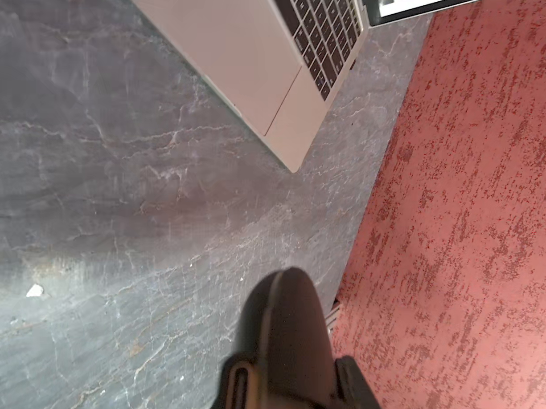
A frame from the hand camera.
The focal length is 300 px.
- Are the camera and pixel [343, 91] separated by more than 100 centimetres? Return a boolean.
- false
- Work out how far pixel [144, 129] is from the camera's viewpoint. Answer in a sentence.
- From where the picture was taken, pixel [144, 129] is about 22 centimetres away.
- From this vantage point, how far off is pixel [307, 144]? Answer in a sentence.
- Along the camera's viewing axis, pixel [307, 144] is 38 centimetres out.
